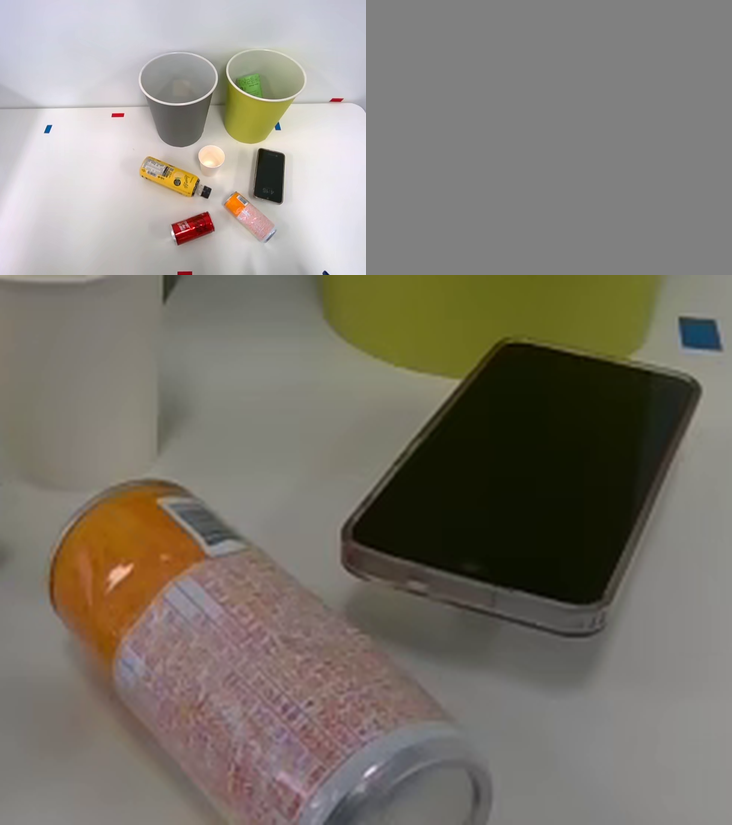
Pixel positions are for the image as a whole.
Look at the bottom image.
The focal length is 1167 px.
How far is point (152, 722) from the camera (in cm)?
28.6
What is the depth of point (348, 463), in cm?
44.0
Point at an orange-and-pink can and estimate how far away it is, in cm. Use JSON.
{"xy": [265, 693], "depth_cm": 26.0}
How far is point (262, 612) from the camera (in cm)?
27.8
